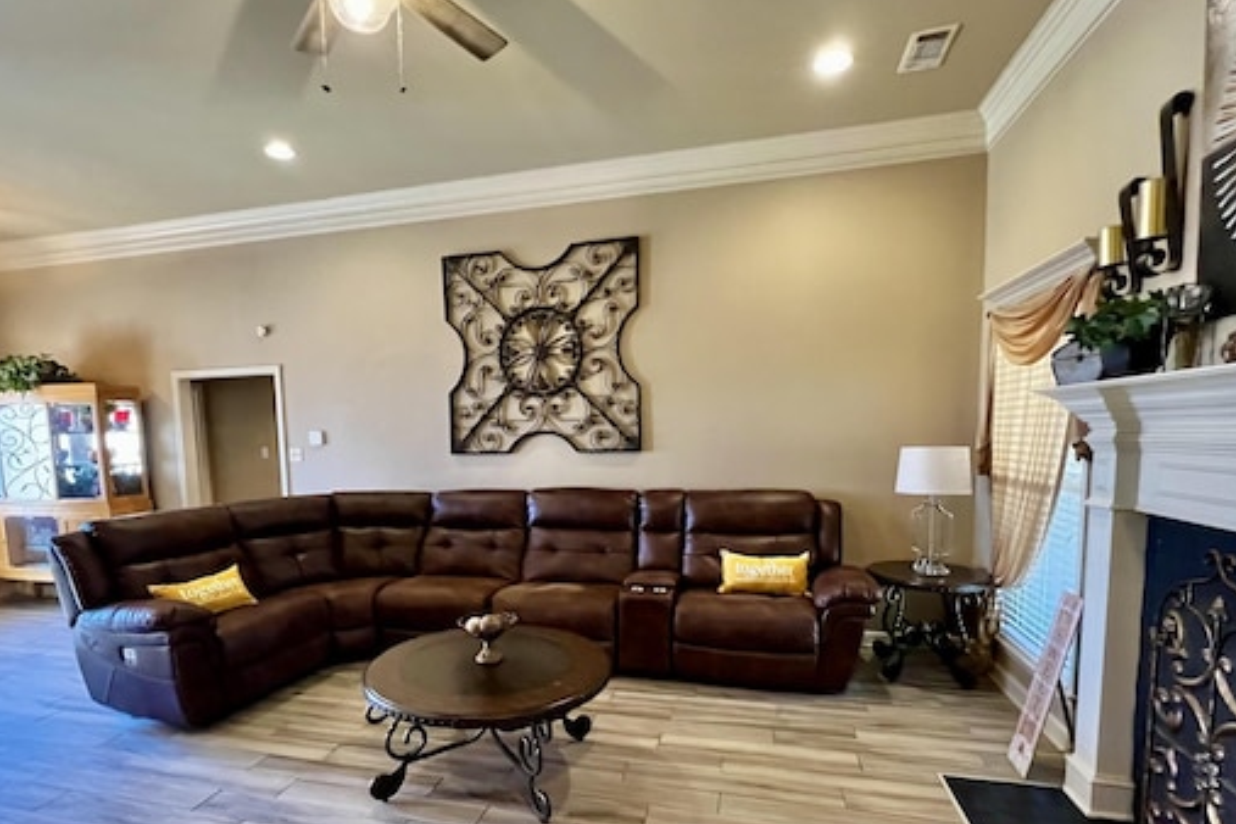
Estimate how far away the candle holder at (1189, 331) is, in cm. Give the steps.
Endpoints: (1188, 283), (1187, 368)
Actual span ≈ 26.1 cm
Span in the image = √((1188 − 1187)² + (368 − 283)²) = 85 px
Focal length ≈ 620 px
Distance from the camera = focal length × actual span ÷ span in the image = 620 × 26.1 ÷ 85 = 190.4 cm
